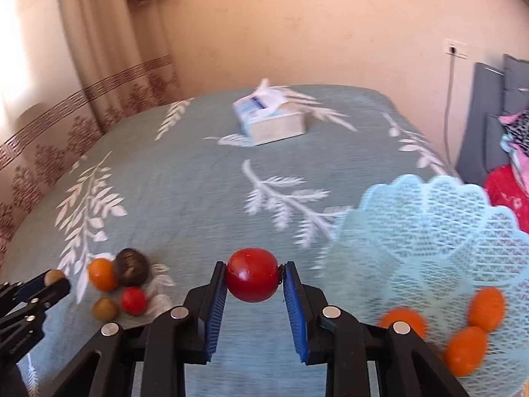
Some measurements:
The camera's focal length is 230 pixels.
When passing the red fruit at (252, 269) over to the dark wrinkled fruit at (130, 262), does the object travel rightward in the photo? Answer in JSON.
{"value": "no"}
Does moving the dark wrinkled fruit at (130, 262) rightward, as the camera sees it, eat into the gap between it and the red fruit at (252, 269)? Answer in JSON.
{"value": "yes"}
If the gripper traveled in a straight line from the camera to each object, which trip would be shorter, the red fruit at (252, 269) or the dark wrinkled fruit at (130, 262)? Answer in JSON.
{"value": "the red fruit"}
Using a camera frame where z increases straight out from the lens, is the z value of the red fruit at (252, 269) smaller than that of the dark wrinkled fruit at (130, 262)? Answer in JSON.
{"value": "yes"}
